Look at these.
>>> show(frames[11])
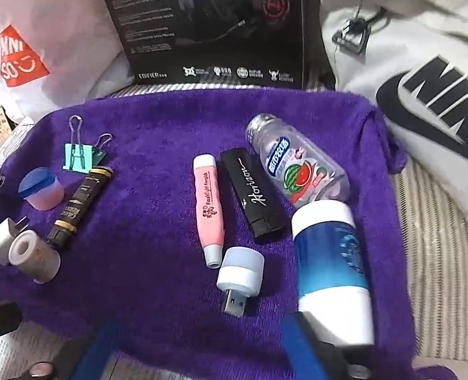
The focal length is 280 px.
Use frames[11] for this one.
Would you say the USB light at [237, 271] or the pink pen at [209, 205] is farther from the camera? the pink pen
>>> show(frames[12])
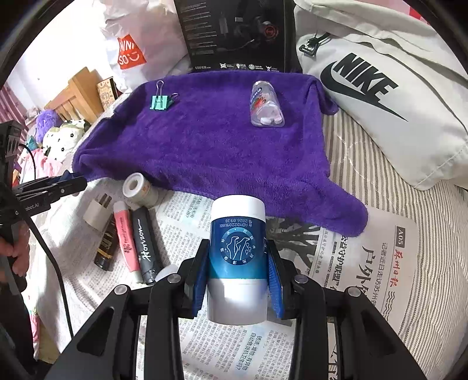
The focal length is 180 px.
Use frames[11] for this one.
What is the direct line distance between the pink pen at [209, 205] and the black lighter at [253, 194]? 29 mm
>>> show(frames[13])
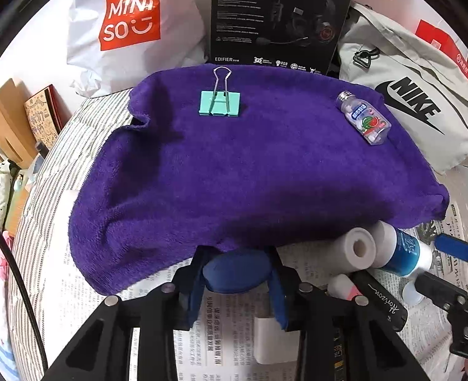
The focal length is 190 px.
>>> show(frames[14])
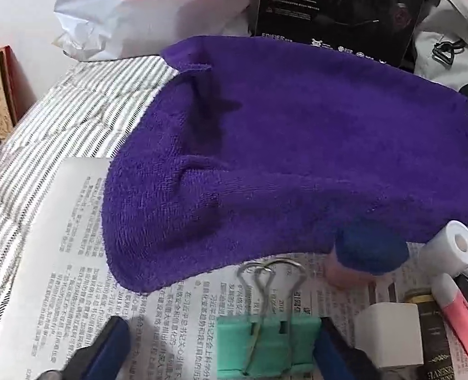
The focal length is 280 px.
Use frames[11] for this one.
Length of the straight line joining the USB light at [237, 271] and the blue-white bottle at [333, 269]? 47 mm
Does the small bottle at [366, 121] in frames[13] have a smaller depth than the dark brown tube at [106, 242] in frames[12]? no
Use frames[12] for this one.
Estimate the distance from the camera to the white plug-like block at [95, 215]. 159 mm
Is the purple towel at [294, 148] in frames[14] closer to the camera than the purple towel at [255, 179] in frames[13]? no
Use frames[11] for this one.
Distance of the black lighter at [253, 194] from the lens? 179 mm
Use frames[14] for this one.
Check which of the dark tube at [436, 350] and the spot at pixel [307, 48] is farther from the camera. the spot at pixel [307, 48]
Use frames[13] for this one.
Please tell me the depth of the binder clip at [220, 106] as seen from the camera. 189 mm
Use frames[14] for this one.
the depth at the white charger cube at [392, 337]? 91 mm
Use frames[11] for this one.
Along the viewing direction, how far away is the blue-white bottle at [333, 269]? 117 mm
